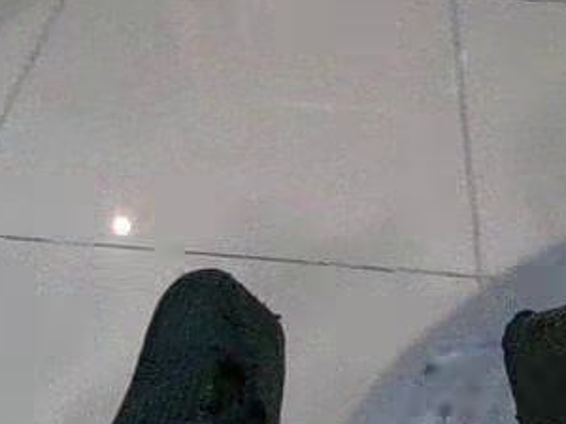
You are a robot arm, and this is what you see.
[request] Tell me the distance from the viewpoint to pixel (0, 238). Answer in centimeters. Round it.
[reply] 84 centimeters
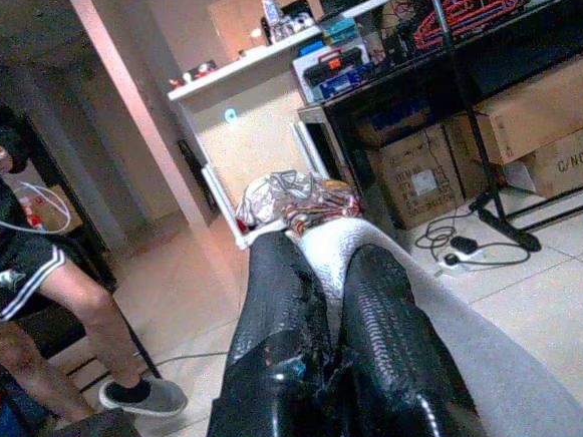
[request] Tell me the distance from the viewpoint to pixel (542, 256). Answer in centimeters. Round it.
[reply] 122 centimeters
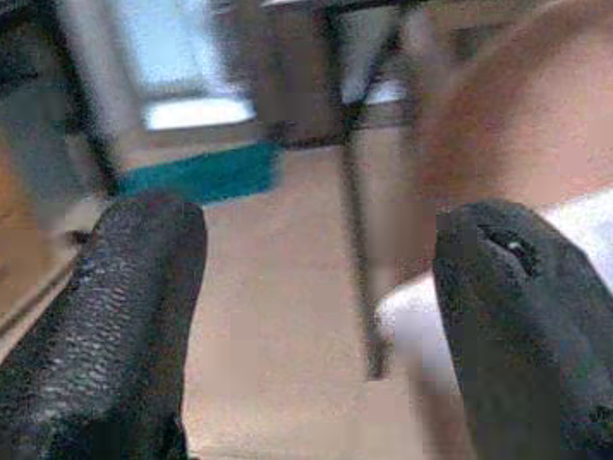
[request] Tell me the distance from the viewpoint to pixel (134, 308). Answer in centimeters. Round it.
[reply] 7 centimeters
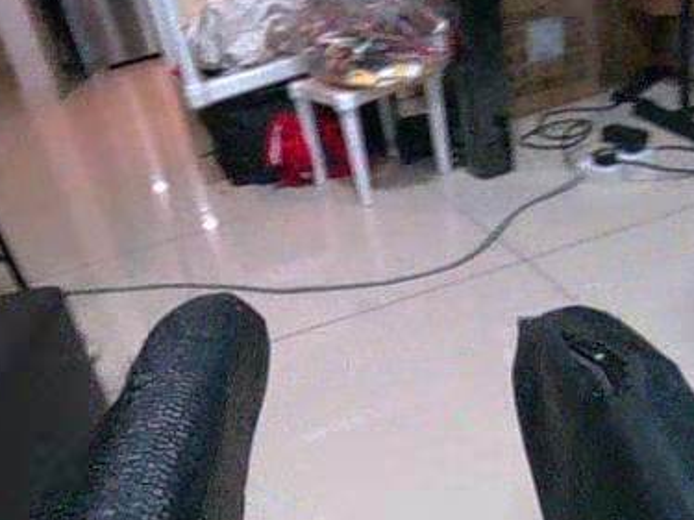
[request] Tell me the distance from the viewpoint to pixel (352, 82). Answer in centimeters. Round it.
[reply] 148 centimeters
